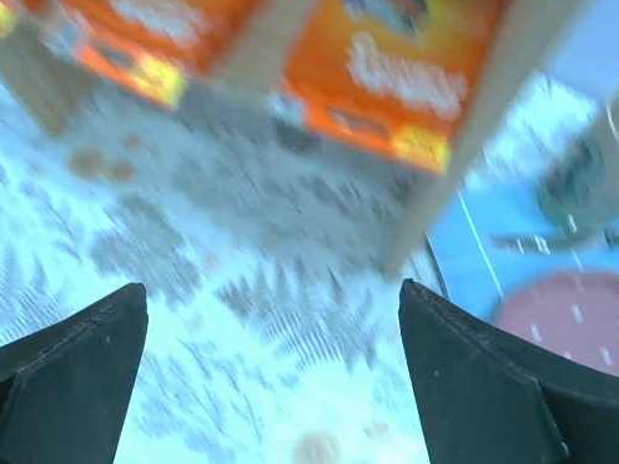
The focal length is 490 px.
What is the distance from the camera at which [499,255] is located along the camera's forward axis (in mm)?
477

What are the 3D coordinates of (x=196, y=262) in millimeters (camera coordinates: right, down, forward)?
(-109, 29, 468)

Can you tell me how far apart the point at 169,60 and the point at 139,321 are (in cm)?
18.1

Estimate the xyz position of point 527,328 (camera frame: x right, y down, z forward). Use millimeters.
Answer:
(191, 85, 443)

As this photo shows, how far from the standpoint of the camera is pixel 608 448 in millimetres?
58

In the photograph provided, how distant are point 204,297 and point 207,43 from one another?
25.3 centimetres

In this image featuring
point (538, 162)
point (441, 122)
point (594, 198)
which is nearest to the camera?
point (441, 122)

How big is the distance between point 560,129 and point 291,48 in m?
0.369

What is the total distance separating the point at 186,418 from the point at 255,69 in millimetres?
297

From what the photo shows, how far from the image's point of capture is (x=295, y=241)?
0.480 meters

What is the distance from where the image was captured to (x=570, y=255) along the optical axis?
479 millimetres

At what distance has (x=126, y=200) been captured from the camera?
1.608 ft

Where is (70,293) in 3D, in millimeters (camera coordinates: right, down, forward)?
(-228, 59, 452)

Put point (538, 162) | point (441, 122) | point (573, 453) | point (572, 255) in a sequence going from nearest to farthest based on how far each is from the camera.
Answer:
point (573, 453) < point (441, 122) < point (572, 255) < point (538, 162)

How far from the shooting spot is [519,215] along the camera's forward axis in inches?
19.45

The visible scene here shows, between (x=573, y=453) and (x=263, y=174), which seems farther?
(x=263, y=174)

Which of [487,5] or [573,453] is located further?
[487,5]

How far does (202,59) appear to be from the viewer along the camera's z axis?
273 mm

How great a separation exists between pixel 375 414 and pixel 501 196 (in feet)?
0.812

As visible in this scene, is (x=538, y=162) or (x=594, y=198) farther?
(x=538, y=162)

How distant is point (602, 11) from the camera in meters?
0.481

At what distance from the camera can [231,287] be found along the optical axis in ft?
1.511

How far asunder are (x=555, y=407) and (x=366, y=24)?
250mm
